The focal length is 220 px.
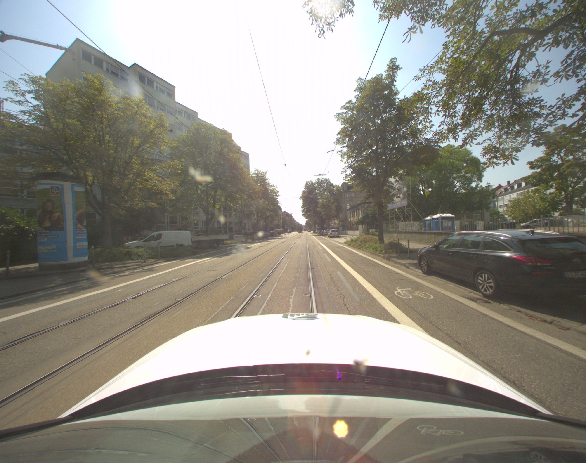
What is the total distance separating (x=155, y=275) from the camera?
8.62 metres

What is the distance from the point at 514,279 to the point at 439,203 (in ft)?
120

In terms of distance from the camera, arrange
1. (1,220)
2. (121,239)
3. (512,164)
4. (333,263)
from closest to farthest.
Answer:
1. (512,164)
2. (333,263)
3. (1,220)
4. (121,239)

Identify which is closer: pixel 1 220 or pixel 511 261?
pixel 511 261

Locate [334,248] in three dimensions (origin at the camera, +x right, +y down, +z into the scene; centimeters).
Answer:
(305, 143, 1781)

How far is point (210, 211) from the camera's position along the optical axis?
26759 mm

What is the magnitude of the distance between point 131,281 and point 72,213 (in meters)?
5.41

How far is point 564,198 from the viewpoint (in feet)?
101

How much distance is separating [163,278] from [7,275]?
23.5 feet

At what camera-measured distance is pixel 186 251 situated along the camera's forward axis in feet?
51.8

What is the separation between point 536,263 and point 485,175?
4074 centimetres

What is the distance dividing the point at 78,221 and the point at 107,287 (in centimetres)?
570

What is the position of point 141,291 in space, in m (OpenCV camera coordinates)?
(-4.37, 1.71, 6.15)

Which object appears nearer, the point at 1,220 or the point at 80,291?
the point at 80,291

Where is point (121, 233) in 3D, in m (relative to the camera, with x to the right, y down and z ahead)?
(-17.16, 0.31, 21.38)

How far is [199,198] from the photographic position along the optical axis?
23.3 m

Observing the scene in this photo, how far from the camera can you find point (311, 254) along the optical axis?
13.3 metres

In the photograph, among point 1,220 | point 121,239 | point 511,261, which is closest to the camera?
point 511,261

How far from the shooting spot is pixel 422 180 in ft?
105

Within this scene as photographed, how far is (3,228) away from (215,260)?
10.8m

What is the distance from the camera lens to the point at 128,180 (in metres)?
15.5

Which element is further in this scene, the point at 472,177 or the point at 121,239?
the point at 472,177

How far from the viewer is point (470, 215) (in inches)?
1806
